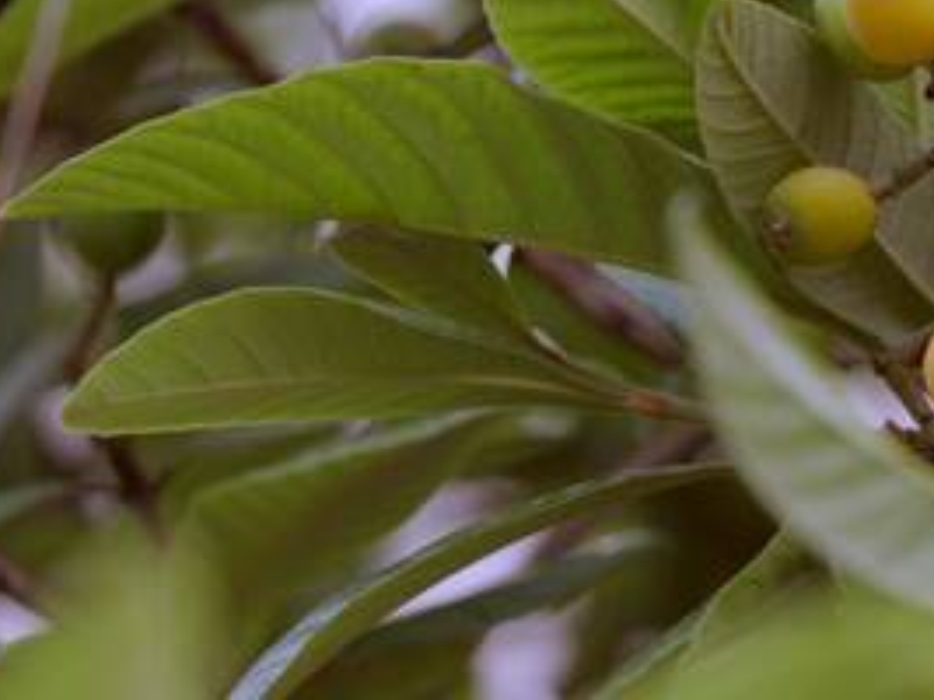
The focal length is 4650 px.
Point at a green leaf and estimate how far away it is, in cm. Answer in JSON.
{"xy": [393, 159], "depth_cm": 96.1}
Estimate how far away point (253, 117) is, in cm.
95.2
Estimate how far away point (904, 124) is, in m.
0.990
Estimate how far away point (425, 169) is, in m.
0.963
